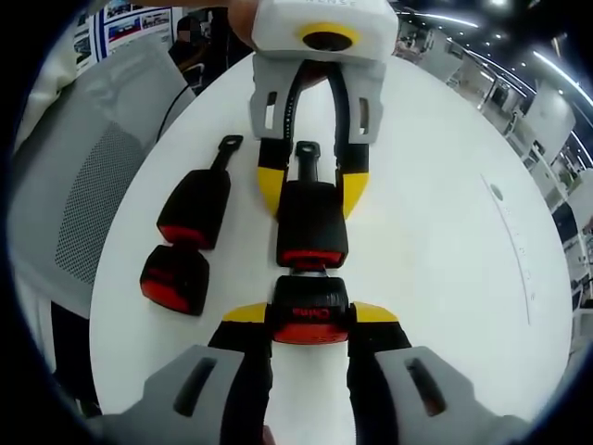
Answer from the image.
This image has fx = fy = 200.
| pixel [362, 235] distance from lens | 17 centimeters |
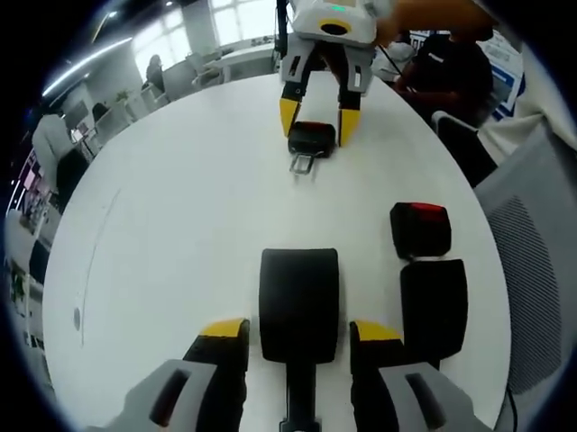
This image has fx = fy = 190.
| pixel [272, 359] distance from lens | 9 centimeters |
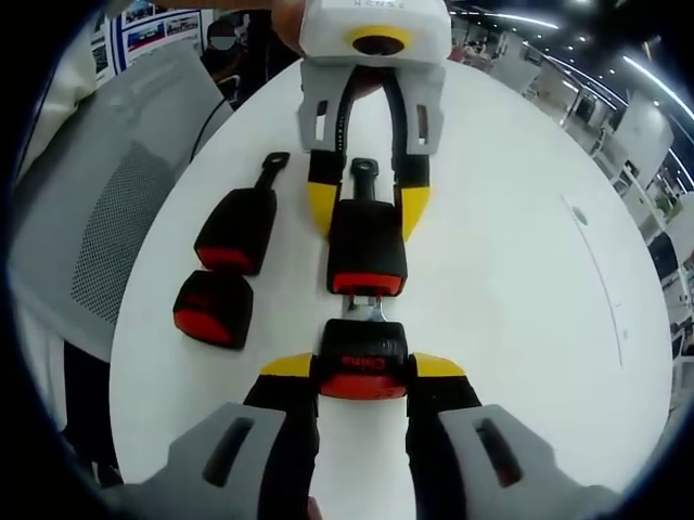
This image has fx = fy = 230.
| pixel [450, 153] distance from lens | 26 centimeters |
